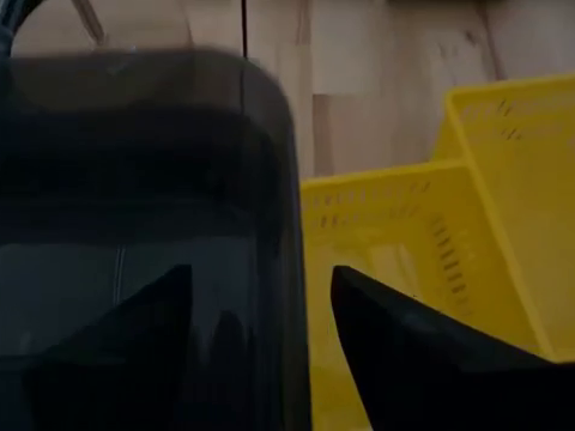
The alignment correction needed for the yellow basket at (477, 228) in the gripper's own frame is 4.7 in to the right and 0.8 in down.
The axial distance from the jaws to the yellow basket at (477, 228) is 3.8 in.
